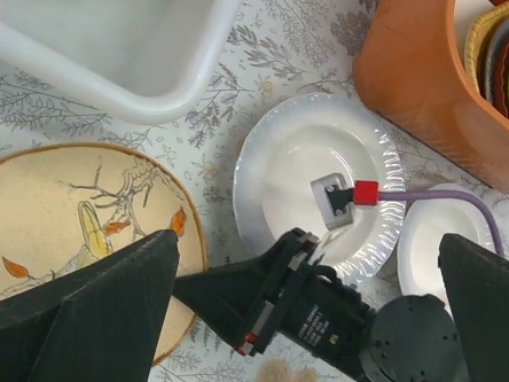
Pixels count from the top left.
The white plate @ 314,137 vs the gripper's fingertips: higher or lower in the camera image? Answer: The white plate @ 314,137 is higher in the camera image.
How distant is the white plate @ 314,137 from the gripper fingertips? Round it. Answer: I estimate 34 centimetres.
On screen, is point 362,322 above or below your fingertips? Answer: In the photo, point 362,322 is below the fingertips.
